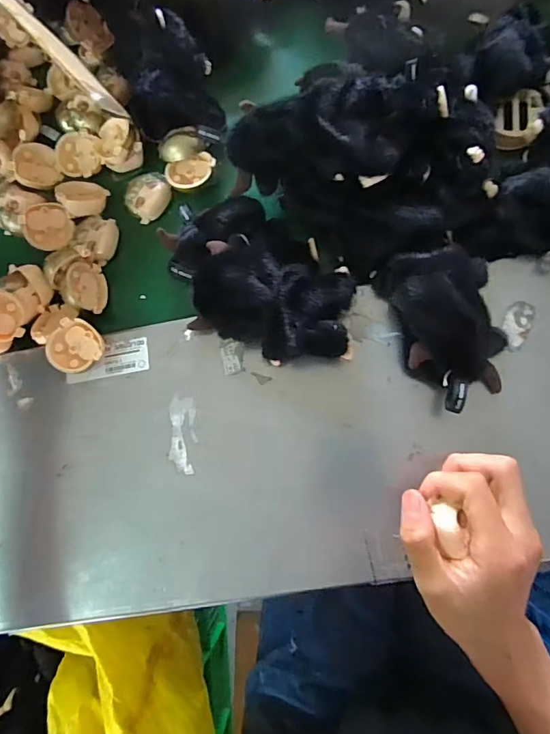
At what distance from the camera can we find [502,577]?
0.963 feet

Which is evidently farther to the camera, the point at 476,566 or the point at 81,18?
the point at 81,18

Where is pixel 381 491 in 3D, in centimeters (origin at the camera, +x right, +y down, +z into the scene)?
(8.4, 9.7, 38.3)

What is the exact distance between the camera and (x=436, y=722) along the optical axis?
0.426 metres

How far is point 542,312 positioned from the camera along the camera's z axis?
15.60 inches

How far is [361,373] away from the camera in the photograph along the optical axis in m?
0.399

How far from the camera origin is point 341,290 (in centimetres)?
38.6

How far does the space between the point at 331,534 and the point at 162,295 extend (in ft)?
0.894

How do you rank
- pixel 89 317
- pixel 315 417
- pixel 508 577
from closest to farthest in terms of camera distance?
pixel 508 577
pixel 315 417
pixel 89 317

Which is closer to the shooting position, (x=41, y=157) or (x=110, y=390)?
(x=110, y=390)

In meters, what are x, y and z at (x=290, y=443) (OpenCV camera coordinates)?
(0.012, 0.063, 0.398)

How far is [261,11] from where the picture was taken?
49.0 centimetres

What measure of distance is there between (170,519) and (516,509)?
10.29 inches

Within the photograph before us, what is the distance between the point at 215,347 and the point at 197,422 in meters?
0.068

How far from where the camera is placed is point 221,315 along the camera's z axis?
0.386 meters

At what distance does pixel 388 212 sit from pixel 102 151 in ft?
0.995

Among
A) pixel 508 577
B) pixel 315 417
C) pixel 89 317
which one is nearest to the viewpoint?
pixel 508 577

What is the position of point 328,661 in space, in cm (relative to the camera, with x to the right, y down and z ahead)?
(4.7, 26.0, 43.8)

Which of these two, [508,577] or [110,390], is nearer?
[508,577]

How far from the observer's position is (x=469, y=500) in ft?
1.002

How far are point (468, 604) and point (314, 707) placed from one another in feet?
0.686

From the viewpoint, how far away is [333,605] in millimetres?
450

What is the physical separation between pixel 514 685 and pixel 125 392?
14.32 inches
